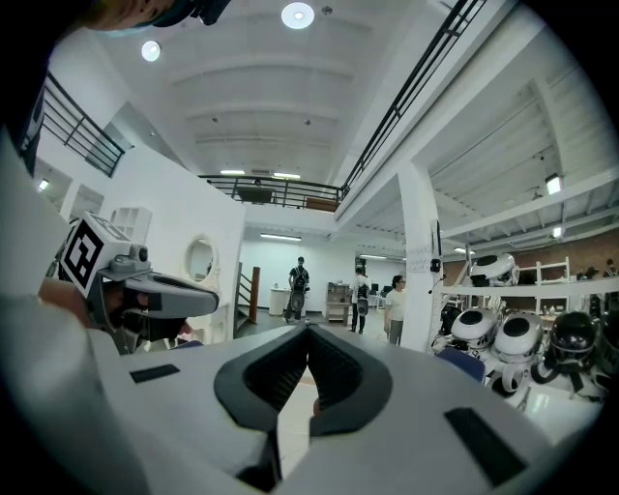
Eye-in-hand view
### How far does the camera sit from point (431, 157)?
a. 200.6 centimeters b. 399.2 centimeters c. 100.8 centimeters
c. 100.8 centimeters

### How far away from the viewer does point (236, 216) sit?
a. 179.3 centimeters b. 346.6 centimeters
a. 179.3 centimeters

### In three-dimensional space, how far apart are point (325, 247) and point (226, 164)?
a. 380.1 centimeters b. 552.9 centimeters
b. 552.9 centimeters

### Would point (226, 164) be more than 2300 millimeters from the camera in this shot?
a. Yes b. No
a. Yes

